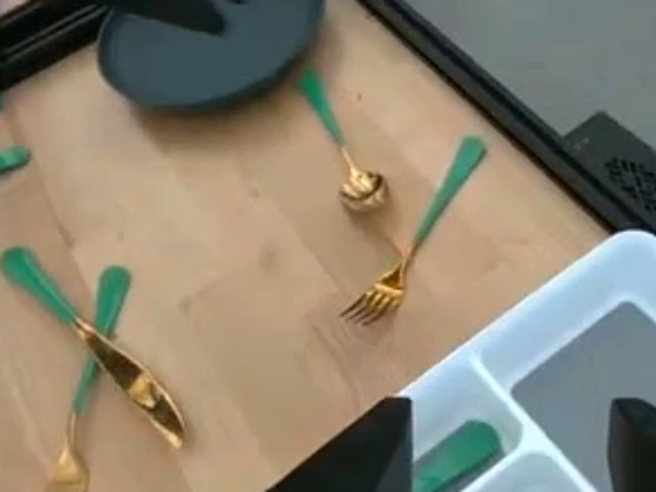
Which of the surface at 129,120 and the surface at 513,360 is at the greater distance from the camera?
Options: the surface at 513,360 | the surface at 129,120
the surface at 129,120
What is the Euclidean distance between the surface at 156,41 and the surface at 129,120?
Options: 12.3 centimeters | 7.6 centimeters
7.6 centimeters
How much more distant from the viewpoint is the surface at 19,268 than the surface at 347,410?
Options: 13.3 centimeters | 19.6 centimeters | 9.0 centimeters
13.3 centimeters
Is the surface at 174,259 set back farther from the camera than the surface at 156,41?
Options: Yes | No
No
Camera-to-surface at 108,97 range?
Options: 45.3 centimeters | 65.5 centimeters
65.5 centimeters
